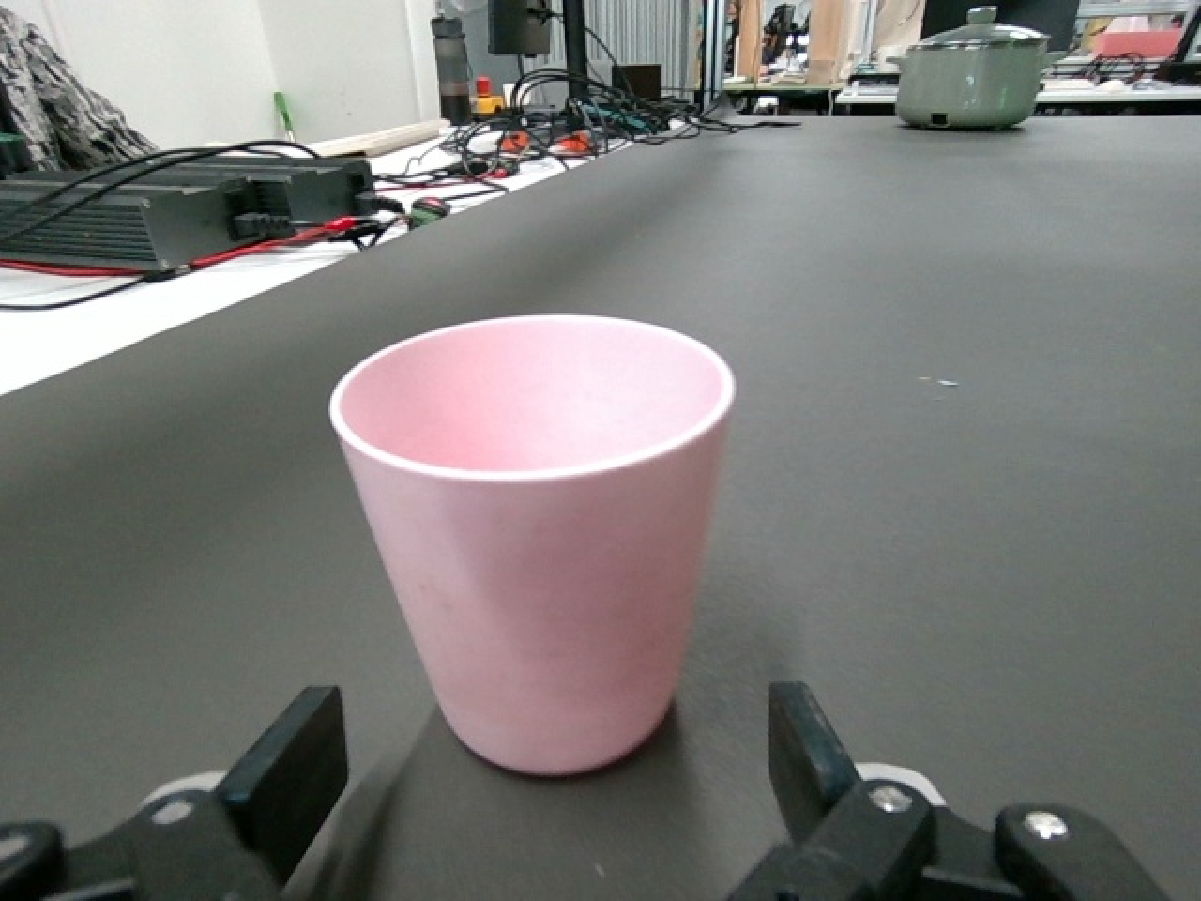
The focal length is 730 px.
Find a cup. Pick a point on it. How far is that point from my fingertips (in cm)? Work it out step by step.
Where the fingertips would meet: at (560, 733), depth ≈ 16.4 cm
Cup: at (535, 455), depth ≈ 17.8 cm
Ahead = object depth - fingertip depth = 17.8 - 16.4 = 1.4 cm
Right of the fingertips ≈ -0.7 cm
Down from the fingertips ≈ -6.3 cm
Straight-line distance = √(ahead² + right² + down²) = √(1.4² + (-0.7)² + (-6.3)²) = 6.5 cm
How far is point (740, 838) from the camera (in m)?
0.14
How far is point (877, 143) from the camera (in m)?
1.16
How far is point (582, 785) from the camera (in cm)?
15.6
